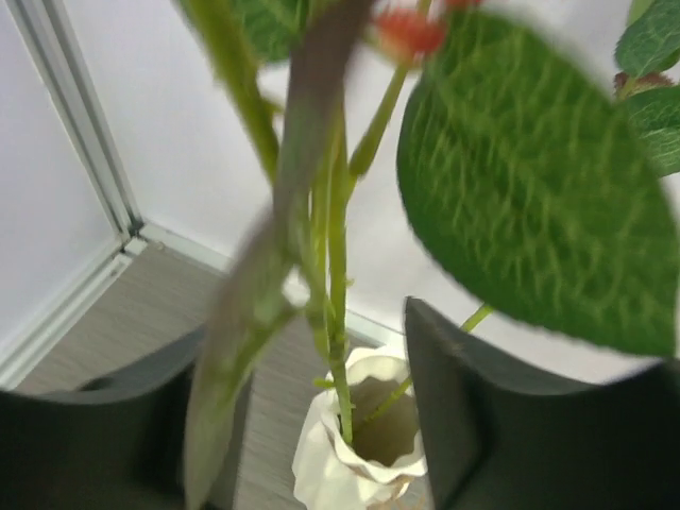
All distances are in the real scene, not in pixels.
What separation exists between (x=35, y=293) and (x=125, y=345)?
0.13 m

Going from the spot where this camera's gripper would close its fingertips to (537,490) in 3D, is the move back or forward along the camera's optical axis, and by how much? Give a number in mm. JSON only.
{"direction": "back", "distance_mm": 90}

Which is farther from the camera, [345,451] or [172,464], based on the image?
[345,451]

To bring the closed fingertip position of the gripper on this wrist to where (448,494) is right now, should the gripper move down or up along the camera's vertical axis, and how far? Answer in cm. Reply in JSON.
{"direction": "down", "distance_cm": 3.6}

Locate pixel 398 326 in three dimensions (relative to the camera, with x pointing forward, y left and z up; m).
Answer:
(0.507, -0.070, -0.084)

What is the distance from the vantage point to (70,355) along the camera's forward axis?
0.44 metres

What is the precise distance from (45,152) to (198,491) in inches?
18.05

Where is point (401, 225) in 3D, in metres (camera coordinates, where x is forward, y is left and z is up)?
(0.388, -0.056, 0.029)

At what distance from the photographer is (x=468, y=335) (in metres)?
0.10

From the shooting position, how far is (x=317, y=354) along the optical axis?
47.6 cm

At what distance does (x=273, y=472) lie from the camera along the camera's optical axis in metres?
0.40

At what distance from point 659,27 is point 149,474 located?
180 millimetres

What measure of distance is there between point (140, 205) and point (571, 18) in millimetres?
509

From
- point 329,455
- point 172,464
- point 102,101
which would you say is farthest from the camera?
point 102,101

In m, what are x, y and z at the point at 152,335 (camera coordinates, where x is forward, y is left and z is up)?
(0.465, 0.211, -0.087)

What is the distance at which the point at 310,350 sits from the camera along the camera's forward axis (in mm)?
479

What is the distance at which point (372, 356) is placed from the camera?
0.23 m

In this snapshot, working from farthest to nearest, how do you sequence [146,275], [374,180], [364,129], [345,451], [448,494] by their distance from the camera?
[146,275], [374,180], [364,129], [345,451], [448,494]

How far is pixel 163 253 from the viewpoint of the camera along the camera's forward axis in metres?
0.53

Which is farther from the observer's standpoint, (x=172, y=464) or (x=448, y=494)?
(x=448, y=494)

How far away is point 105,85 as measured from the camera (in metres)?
0.41

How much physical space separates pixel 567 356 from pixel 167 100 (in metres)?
0.47

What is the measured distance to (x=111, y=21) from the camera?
350 mm

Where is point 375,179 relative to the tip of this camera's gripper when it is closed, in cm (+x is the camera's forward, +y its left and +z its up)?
(21.2, -3.3, 8.6)

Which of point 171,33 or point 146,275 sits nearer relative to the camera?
point 171,33

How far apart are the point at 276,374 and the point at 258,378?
0.78 inches

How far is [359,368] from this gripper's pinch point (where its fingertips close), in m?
0.10
